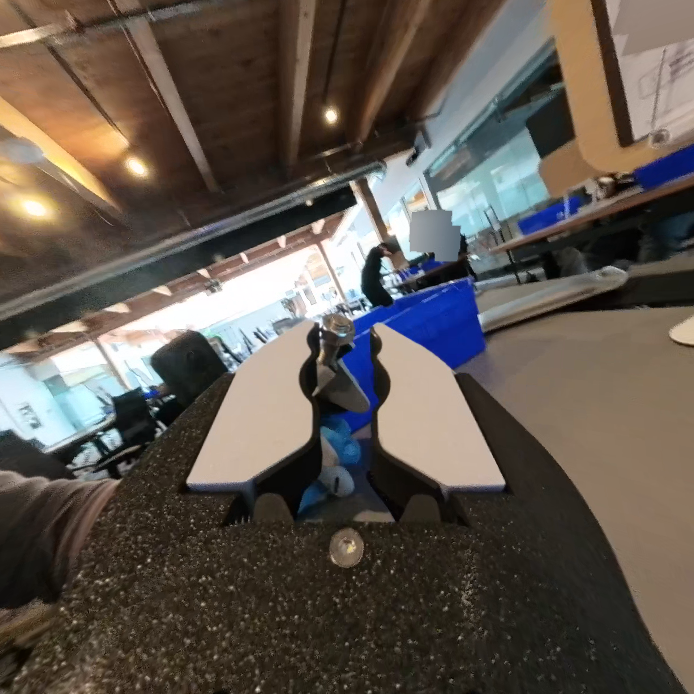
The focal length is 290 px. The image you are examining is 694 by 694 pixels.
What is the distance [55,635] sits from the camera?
0.04 metres

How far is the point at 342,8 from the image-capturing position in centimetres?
280.3

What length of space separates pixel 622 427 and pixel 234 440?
0.779 feet

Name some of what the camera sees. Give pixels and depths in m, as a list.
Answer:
- nut (338, 332): 0.137 m

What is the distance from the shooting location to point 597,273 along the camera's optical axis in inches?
17.36

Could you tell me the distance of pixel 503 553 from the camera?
0.157 ft

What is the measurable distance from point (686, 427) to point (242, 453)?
0.24 m

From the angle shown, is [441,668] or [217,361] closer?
[441,668]

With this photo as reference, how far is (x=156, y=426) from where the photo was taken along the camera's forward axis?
334.2cm

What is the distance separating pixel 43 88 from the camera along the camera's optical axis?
2.37 m

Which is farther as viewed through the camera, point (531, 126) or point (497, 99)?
point (497, 99)

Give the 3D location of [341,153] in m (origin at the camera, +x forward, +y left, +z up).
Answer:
(4.971, 0.102, 3.298)

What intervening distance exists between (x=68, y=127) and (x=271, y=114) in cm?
211.7

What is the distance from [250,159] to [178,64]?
1.74m

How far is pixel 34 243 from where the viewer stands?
381.1cm

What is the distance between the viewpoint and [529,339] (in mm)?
373

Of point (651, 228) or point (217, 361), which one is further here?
point (651, 228)

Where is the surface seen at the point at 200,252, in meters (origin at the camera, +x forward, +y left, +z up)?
(4.881, 2.457, 1.591)
